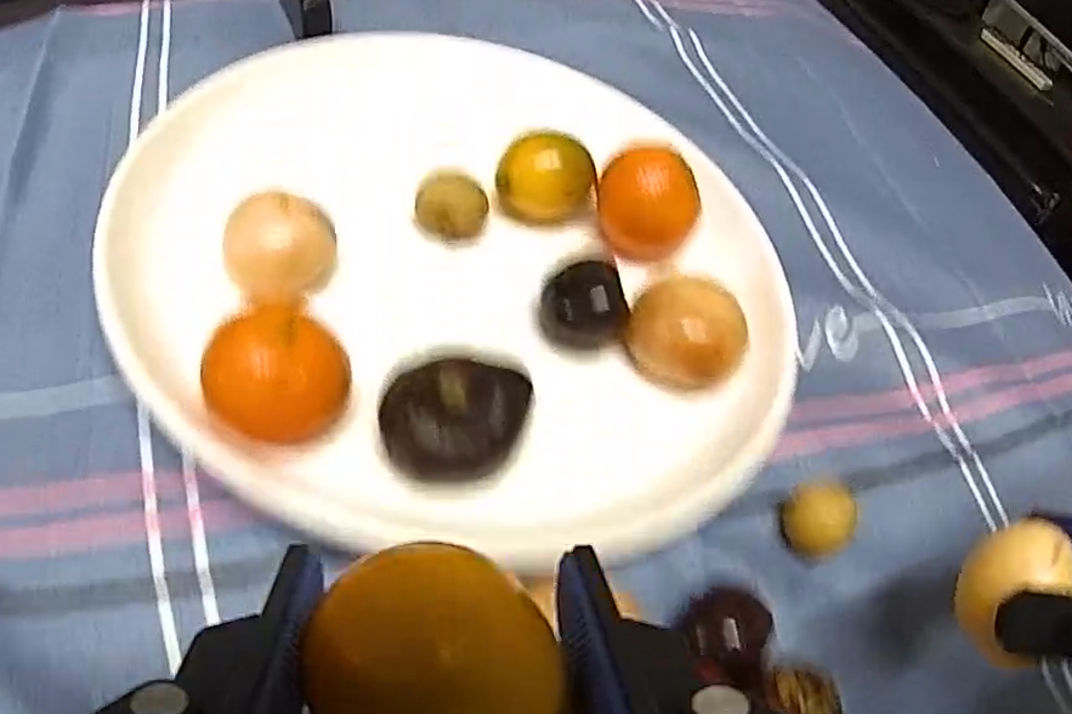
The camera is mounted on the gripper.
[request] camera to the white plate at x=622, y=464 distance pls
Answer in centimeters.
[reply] 24.3
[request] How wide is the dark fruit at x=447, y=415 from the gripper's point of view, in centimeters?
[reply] 4.4
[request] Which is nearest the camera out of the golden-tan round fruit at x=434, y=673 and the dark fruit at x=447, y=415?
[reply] golden-tan round fruit
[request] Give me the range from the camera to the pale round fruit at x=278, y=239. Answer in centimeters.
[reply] 24.4
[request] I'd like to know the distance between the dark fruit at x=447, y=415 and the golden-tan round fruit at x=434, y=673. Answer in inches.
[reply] 5.0
